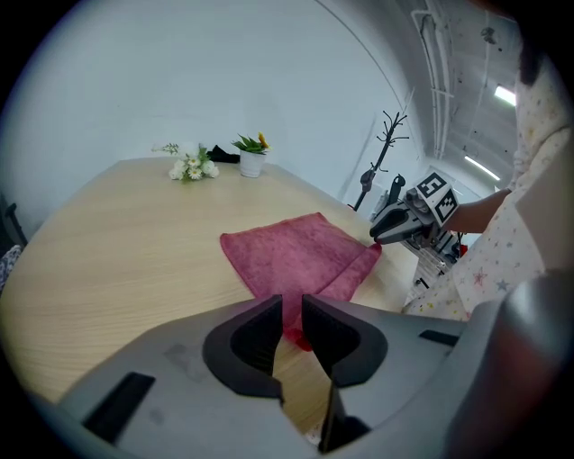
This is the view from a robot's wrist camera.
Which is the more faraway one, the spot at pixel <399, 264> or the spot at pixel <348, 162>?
The spot at pixel <348, 162>
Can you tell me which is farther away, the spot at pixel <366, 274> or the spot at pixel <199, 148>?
The spot at pixel <199, 148>
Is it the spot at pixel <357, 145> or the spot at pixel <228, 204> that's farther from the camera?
The spot at pixel <357, 145>
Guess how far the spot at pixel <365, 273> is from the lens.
219 millimeters
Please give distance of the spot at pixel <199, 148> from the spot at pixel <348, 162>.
1474 millimeters
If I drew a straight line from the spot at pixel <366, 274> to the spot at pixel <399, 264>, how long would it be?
163 millimeters
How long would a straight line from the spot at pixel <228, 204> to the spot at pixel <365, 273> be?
320 millimeters
